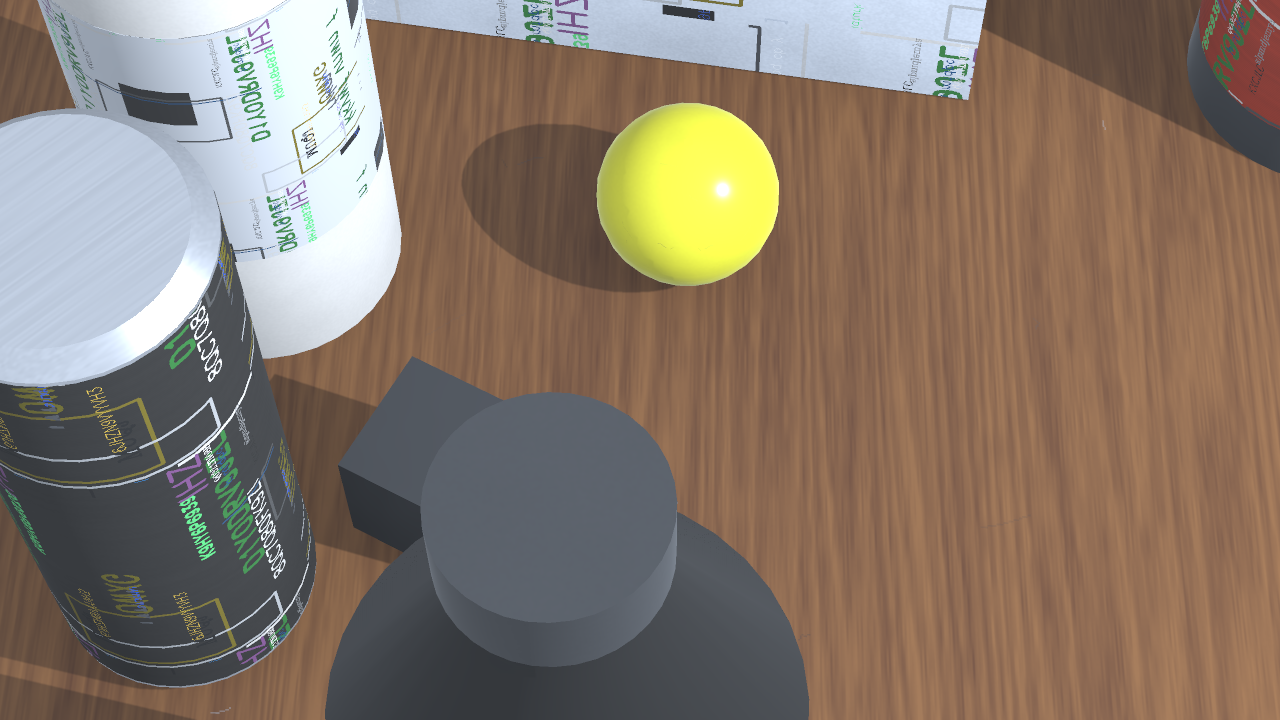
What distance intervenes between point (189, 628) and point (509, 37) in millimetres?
176

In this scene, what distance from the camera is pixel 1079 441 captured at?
52.1cm

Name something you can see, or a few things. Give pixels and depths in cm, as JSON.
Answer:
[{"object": "ball", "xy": [687, 194], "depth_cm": 51.0}]

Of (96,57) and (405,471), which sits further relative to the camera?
(405,471)

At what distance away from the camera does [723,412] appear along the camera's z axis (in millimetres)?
526

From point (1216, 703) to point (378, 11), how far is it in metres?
0.249

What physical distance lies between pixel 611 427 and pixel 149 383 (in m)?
0.128

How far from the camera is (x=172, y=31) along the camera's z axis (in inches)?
16.99

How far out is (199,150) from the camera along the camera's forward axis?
1.521 ft

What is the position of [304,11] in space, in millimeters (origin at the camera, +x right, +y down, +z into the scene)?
(-61, -64, 444)

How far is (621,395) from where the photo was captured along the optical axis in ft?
1.732

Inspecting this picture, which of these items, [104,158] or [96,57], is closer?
[104,158]

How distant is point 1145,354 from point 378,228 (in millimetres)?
169

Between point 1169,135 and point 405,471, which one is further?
point 1169,135

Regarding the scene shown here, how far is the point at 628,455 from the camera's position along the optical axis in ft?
0.940

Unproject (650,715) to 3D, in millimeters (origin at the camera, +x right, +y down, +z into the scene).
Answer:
(1, 45, 304)

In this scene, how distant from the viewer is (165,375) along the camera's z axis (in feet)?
1.288

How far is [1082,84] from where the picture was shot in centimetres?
56.8
